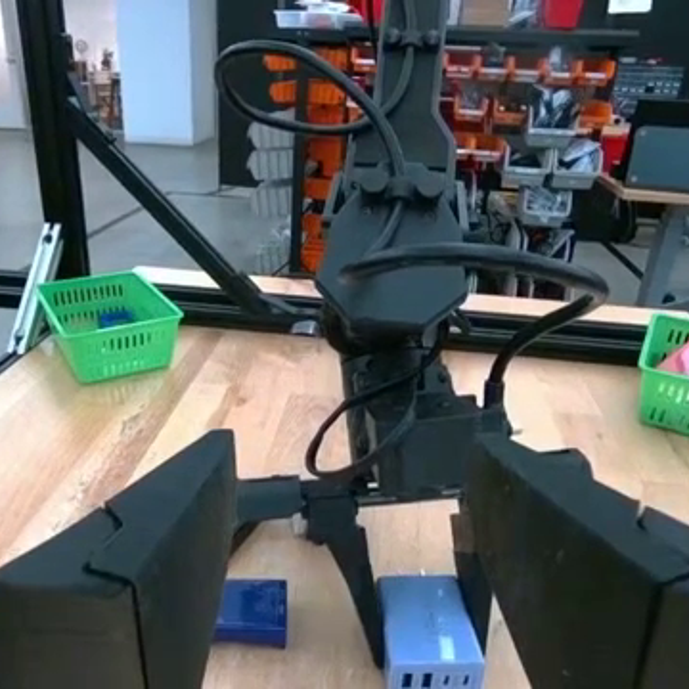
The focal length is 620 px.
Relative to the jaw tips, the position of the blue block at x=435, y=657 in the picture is lower.
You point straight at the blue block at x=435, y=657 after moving 5.8 cm right and 18.2 cm down.
